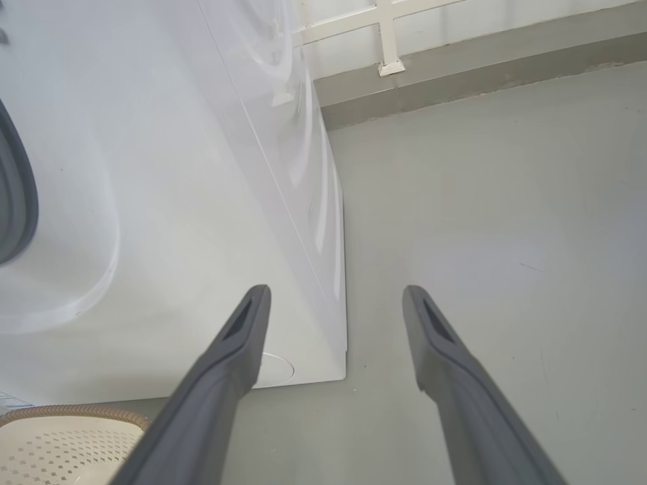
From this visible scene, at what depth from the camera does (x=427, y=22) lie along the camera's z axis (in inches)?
32.51

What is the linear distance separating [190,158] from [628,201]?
60.3 cm

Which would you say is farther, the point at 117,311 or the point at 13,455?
the point at 13,455

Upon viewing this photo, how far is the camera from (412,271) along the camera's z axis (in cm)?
50.3

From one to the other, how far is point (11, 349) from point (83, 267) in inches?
7.22

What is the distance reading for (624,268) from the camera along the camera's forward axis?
1.331ft

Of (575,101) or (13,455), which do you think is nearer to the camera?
(13,455)

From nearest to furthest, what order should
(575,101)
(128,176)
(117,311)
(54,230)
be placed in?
(128,176)
(54,230)
(117,311)
(575,101)

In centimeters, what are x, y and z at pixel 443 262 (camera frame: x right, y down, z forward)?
(18.2, 3.0, 50.0)

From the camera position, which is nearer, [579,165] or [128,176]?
[128,176]

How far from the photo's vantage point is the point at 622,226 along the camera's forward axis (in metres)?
0.449

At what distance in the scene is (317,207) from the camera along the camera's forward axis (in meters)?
0.385

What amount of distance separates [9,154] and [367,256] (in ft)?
1.470

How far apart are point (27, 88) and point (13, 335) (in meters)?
0.284

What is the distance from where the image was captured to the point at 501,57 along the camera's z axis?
758mm

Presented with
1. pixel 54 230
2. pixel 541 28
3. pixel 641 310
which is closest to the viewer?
pixel 54 230

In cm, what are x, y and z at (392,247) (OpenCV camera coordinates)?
(11.7, 0.8, 54.9)

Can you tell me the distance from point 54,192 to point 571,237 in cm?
59.2

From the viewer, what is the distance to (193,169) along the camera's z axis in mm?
189

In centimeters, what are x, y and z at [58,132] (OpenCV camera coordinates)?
(-15.7, -6.5, 19.4)

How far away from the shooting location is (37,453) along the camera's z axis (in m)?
0.387

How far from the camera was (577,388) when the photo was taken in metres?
0.334

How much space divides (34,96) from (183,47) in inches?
4.00
